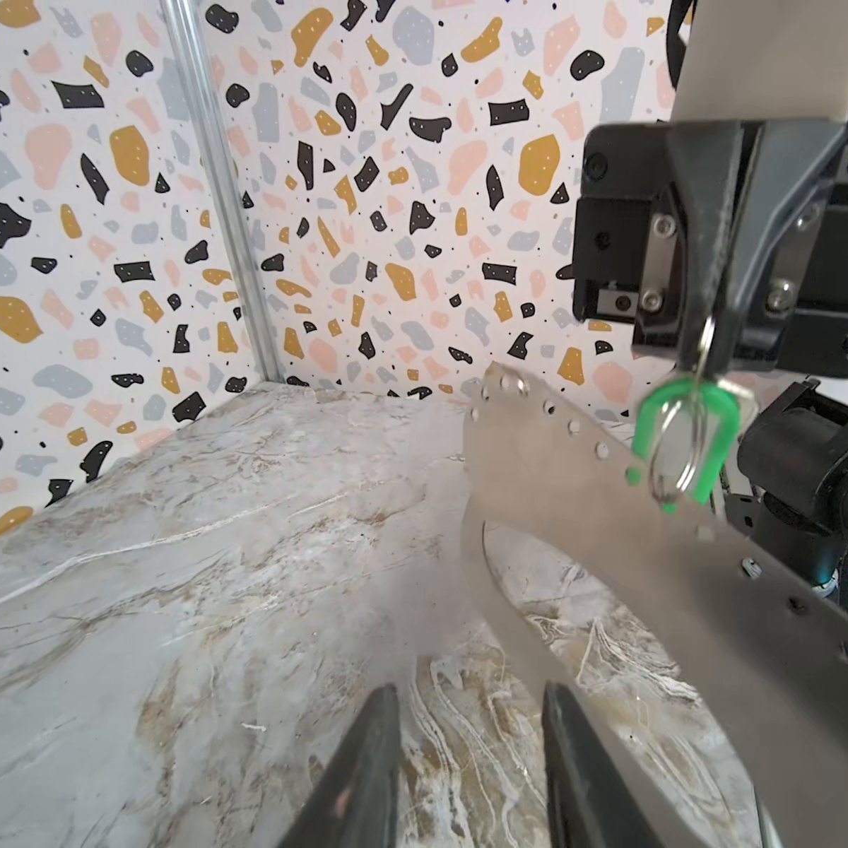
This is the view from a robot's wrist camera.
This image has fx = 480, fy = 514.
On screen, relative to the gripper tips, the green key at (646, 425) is higher.
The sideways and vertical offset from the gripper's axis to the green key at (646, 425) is 0.04m right and 0.04m up.
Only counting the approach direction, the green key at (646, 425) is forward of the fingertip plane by 0.03m.
